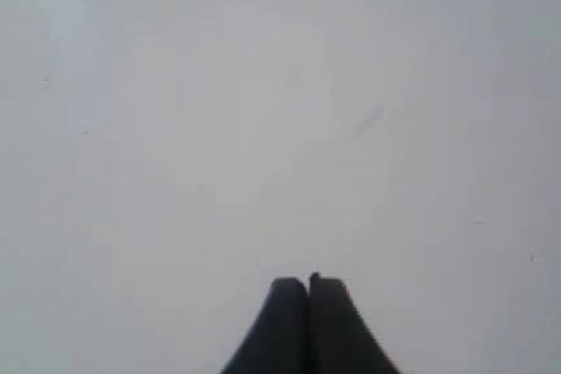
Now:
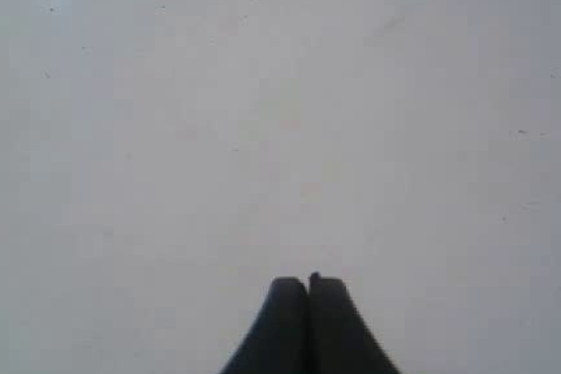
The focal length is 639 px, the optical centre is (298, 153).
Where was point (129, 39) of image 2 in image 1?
[154, 151]
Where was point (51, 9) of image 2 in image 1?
[88, 125]
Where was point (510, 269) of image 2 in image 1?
[463, 357]
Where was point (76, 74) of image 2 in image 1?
[114, 192]
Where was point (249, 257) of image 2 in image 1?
hidden
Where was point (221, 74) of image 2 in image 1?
[232, 182]
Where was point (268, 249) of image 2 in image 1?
hidden
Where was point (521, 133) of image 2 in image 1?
[479, 224]
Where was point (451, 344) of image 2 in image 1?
out of view
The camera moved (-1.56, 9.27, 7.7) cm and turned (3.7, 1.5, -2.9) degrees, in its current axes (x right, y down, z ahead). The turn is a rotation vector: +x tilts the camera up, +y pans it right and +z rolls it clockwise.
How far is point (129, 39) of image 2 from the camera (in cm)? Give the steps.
Match in image 1: (154, 151)
Lens distortion: small
Without the rotation = (154, 151) rotated by (-3.7, -1.5, 2.9) degrees = (135, 185)
Shift in y = 185 - 39 = 146 px
Pixels from centre = 185 - 153 = 32 px
Depth = (focal length · move down - pixels from centre · move ahead) / shift = (639 · 9.27 - 32 · 7.7) / 146 = (5923.53 - 246.4) / 146 = 5677.13 / 146 = 38.9 cm
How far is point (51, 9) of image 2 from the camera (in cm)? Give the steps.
Match in image 1: (88, 125)
Lens distortion: small
Without the rotation = (88, 125) rotated by (-3.7, -1.5, 2.9) degrees = (70, 155)
Shift in y = 155 - 9 = 146 px
Pixels from centre = 155 - 153 = 2 px
Depth = (focal length · move down - pixels from centre · move ahead) / shift = (639 · 9.27 - 2 · 7.7) / 146 = (5923.53 - 15.4) / 146 = 5908.13 / 146 = 40.5 cm
